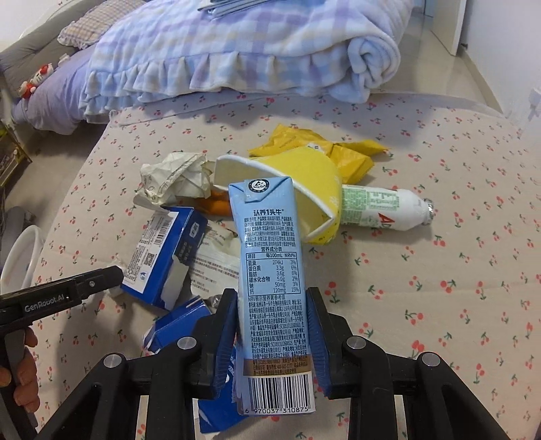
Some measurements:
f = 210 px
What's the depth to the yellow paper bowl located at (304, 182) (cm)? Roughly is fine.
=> 15 cm, roughly.
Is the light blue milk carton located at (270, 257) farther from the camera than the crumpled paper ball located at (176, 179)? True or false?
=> False
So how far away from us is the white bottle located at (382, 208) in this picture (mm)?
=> About 164 mm.
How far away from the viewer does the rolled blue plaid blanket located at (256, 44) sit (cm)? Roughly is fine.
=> The camera is 21 cm from the rolled blue plaid blanket located at (256, 44).
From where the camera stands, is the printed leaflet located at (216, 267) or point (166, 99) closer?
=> the printed leaflet located at (216, 267)
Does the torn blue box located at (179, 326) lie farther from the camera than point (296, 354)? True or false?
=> True
